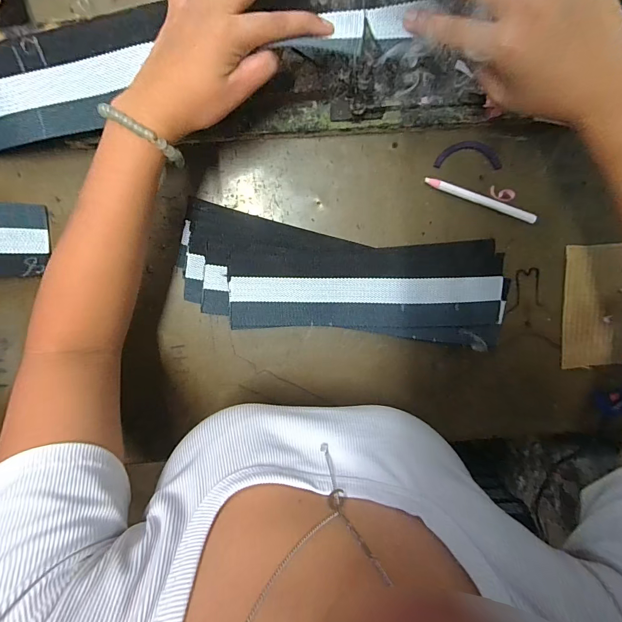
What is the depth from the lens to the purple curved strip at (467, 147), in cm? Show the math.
Edges: (434, 162), (502, 164)
Real size across the line of sight ≈ 7.0 cm
Size in the image = √((502 - 434)² + (164 - 162)²) = 68 px
Focal length ≈ 360 px
Depth = focal length · real size / size in the image = 360 · 7.0 / 68 = 37.1 cm
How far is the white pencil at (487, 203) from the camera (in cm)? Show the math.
Edges: (424, 179), (536, 221)
Real size across the line of sight ≈ 12.4 cm
Size in the image = √((536 - 424)² + (221 - 179)²) = 120 px
Depth = focal length · real size / size in the image = 360 · 12.4 / 120 = 37.2 cm
